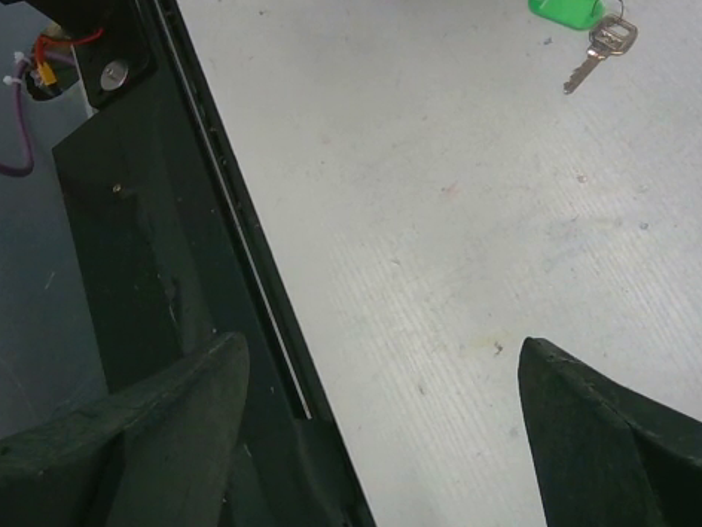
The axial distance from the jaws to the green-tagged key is 0.273 metres.
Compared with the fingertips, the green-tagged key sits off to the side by 0.111 metres right.
